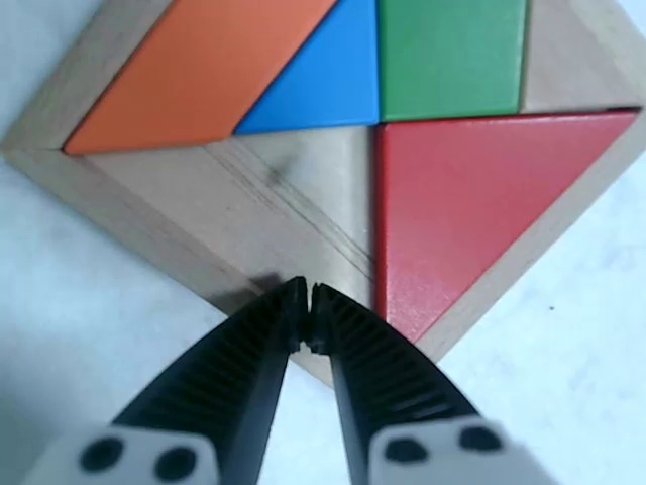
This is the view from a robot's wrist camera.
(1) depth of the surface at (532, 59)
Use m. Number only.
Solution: 0.133
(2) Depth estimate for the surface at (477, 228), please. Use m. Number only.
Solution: 0.145
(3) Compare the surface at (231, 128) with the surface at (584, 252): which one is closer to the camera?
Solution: surface at (231, 128)
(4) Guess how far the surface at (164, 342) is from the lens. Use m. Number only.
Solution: 0.141
